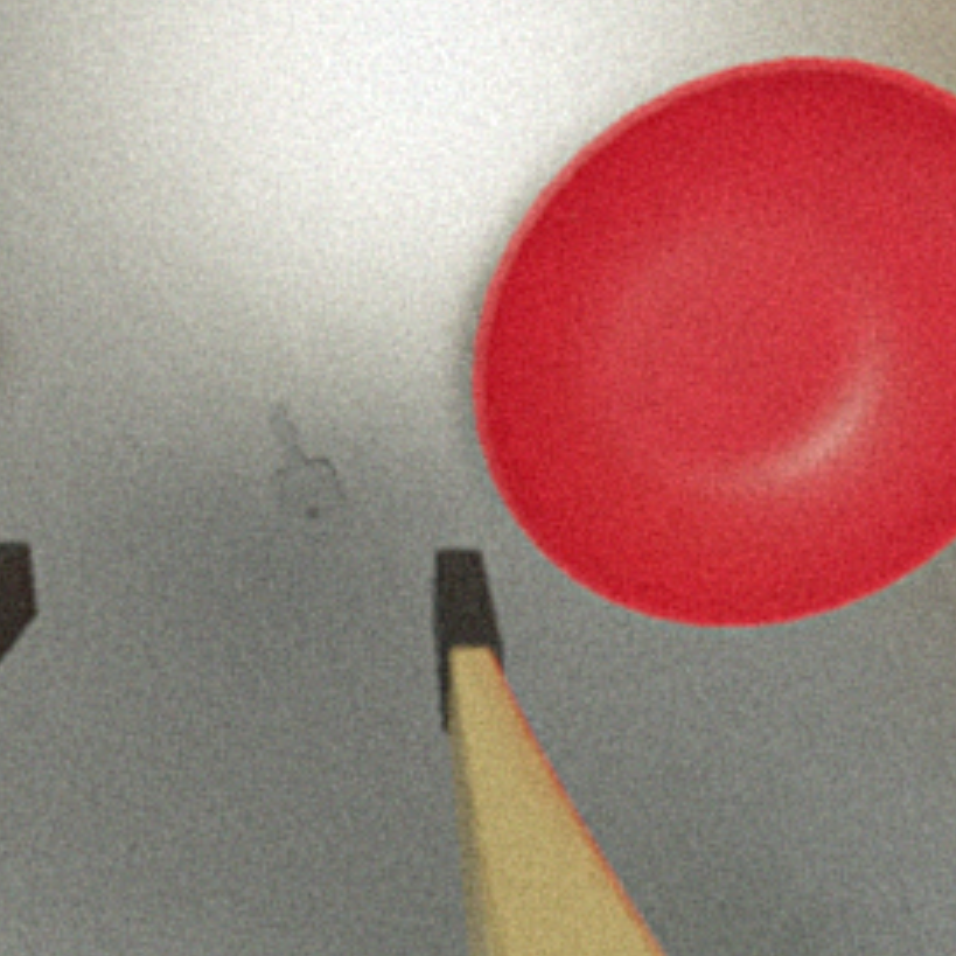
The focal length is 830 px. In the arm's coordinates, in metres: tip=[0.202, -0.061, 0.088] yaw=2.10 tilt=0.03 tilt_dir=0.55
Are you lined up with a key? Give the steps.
Key: at (302, 478)
Where the gripper would land: (299, 396)
Error right in the picture ≈ 0.001 m
Error up in the picture ≈ -0.027 m
Picture right, in the arm's axes = (cos(yaw), sin(yaw)) = (cos(2.10), sin(2.10)) = (-0.505, 0.863)
Picture up, in the arm's axes = (-sin(yaw), cos(yaw)) = (-0.863, -0.505)
Move = error right × picture right + error up × picture up = 0.001 × (-0.505, 0.863) + (-0.027) × (-0.863, -0.505) = (0.023, 0.014) m
Target = tip + move = (0.202, -0.061) + (0.023, 0.014) = (0.225, -0.047) m
Distance to move = √(0.023² + 0.014²) = 0.027 m
Lined up (within 0.02 m)? 0.027 ≥ 0.02, so no
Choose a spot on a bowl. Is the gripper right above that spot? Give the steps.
Bowl: at (768, 341)
Where the gripper would land: (299, 396)
Error right in the picture ≈ 0.147 m
Error up in the picture ≈ 0.022 m
Picture right, in the arm's axes = (cos(yaw), sin(yaw)) = (cos(2.10), sin(2.10)) = (-0.505, 0.863)
Picture up, in the arm's axes = (-sin(yaw), cos(yaw)) = (-0.863, -0.505)
Move = error right × picture right + error up × picture up = 0.147 × (-0.505, 0.863) + 0.022 × (-0.863, -0.505) = (-0.093, 0.116) m
Target = tip + move = (0.202, -0.061) + (-0.093, 0.116) = (0.109, 0.055) m
Distance to move = √((-0.093)² + 0.116²) = 0.149 m
Lined up (within 0.02 m)? 0.149 ≥ 0.02, so no
